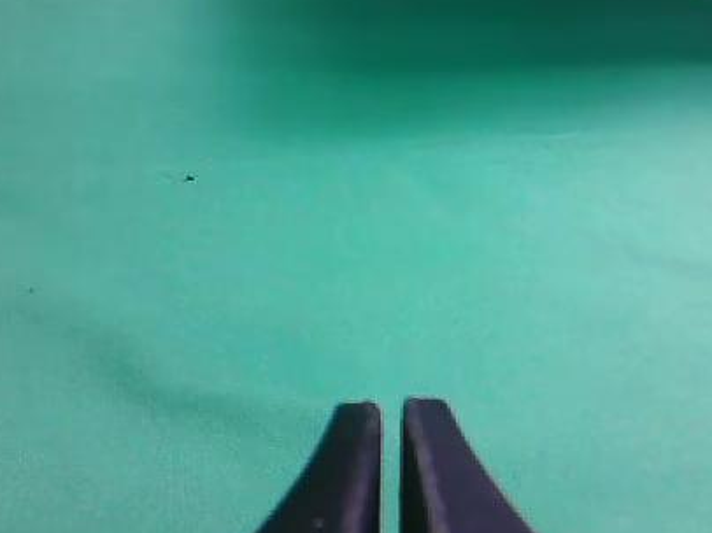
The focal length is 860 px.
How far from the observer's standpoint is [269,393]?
0.952ft

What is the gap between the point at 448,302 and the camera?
32.2 centimetres

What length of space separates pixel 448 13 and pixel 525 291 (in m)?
0.241

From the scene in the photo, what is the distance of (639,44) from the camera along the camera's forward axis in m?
0.477

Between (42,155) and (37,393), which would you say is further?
(42,155)

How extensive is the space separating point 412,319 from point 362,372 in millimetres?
32

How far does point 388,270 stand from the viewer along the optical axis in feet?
1.101

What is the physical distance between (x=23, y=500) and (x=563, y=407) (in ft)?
0.556

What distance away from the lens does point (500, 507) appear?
9.0 centimetres

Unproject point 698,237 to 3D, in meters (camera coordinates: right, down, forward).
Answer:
(0.140, -0.012, 0.350)

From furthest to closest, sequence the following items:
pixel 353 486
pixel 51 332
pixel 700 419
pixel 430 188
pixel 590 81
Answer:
pixel 590 81 → pixel 430 188 → pixel 51 332 → pixel 700 419 → pixel 353 486

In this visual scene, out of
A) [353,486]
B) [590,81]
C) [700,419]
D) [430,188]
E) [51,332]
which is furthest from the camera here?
[590,81]

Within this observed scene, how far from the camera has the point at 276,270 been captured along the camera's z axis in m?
0.335

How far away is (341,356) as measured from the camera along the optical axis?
30.2 cm

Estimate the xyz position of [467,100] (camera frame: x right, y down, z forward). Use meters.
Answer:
(0.056, -0.084, 0.431)

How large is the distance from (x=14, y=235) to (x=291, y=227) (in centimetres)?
11.0

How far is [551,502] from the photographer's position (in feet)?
0.848

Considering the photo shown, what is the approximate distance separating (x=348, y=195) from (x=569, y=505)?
167 mm

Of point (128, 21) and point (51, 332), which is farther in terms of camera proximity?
point (128, 21)

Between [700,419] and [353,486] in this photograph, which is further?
[700,419]

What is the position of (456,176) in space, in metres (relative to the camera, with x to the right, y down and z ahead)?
(0.045, -0.040, 0.382)

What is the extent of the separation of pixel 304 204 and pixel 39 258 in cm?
10.7

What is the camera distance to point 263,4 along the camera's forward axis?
51.3 cm
